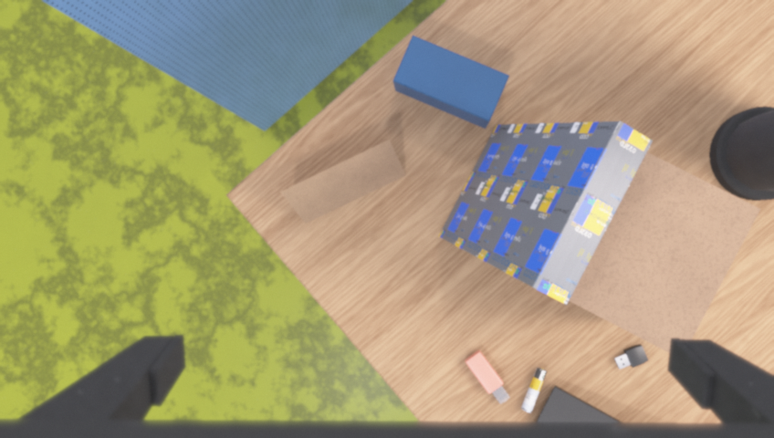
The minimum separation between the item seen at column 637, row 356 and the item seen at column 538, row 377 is 6.7 centimeters.
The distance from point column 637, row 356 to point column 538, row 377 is 9.8 centimeters.
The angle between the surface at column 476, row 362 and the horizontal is 2 deg.
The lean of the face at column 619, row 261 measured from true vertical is 90 deg.
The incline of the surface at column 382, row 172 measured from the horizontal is 60 deg.
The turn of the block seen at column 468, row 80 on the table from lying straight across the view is 24 deg.
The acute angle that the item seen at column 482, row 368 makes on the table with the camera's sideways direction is 54 deg.
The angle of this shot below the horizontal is 86 deg.
